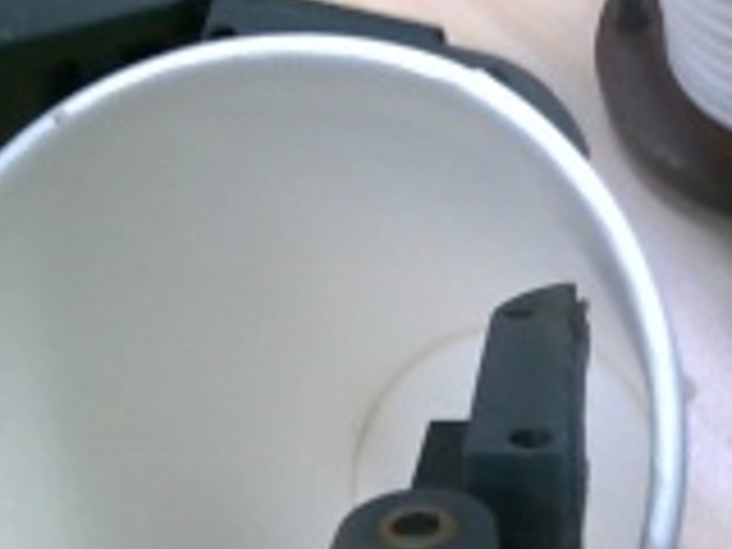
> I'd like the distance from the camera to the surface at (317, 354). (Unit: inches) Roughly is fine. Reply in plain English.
Roughly 6 inches from the viewpoint.
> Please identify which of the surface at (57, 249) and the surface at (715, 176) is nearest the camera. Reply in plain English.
The closer one is the surface at (57, 249).
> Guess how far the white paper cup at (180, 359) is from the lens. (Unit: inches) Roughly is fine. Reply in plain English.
Roughly 4 inches.
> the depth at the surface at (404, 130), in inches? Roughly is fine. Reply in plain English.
That's 4 inches.
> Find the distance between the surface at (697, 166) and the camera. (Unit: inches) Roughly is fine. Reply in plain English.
I'd estimate 8 inches.
